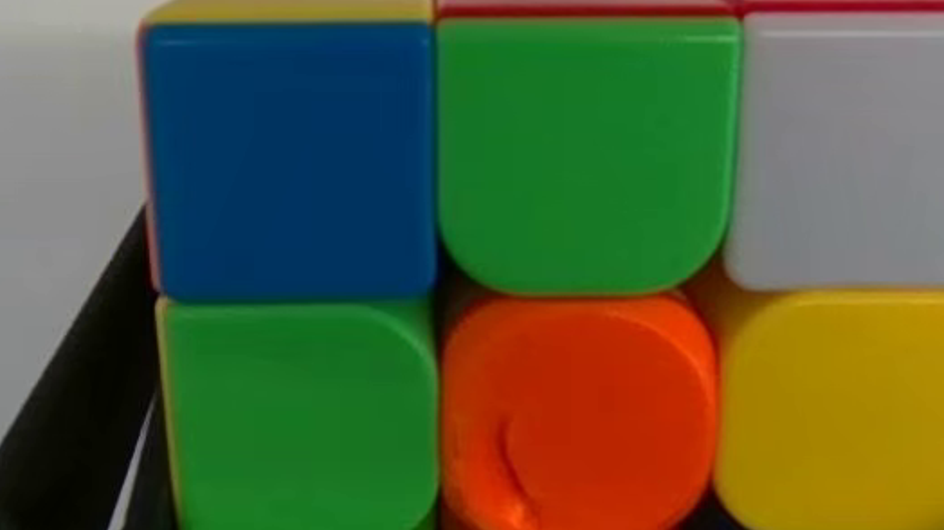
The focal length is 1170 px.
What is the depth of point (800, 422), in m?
0.082
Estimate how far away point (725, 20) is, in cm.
7.3
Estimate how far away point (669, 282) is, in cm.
7.8
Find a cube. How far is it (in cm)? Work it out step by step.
Location: (294, 379)
Edges: (169, 428), (435, 426)
Apparent span = √((435 - 169)² + (428 - 426)²) = 266 px
Physical span ≈ 1.8 cm
Distance = focal length × physical span / apparent span = 1170 × 1.8 / 266 = 7.9 cm
